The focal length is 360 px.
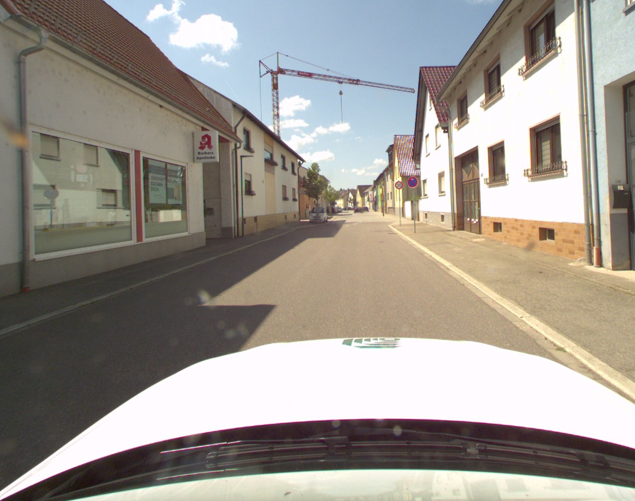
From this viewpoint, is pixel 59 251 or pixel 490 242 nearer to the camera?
pixel 59 251

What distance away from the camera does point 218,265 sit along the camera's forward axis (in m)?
10.8

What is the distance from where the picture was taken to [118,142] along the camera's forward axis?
10407 mm

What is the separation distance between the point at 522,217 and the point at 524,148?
2.04 m

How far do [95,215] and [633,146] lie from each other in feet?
41.1

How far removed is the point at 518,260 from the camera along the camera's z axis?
26.9 ft

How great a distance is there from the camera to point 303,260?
10.5 metres

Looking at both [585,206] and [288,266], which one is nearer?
[585,206]

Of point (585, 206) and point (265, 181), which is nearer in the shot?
point (585, 206)

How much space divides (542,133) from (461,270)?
481cm

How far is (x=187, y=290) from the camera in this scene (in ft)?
24.8

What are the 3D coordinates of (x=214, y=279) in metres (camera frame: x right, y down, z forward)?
(-2.27, 0.59, 8.66)

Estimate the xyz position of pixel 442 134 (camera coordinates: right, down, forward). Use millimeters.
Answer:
(7039, -6396, 18635)

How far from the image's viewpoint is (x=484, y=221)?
1312 centimetres

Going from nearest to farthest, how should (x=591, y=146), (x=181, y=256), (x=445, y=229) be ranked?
(x=591, y=146)
(x=181, y=256)
(x=445, y=229)

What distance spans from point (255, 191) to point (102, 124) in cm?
1368

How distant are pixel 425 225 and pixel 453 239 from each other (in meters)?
9.21

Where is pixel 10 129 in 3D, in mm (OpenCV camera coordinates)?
(-5791, -2337, 7431)

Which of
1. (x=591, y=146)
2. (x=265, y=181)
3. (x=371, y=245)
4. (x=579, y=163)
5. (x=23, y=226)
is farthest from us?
(x=265, y=181)

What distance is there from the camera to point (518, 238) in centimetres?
1017

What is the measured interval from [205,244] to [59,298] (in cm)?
868

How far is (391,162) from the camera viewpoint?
47.3 meters

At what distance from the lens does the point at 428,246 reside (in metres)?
12.5
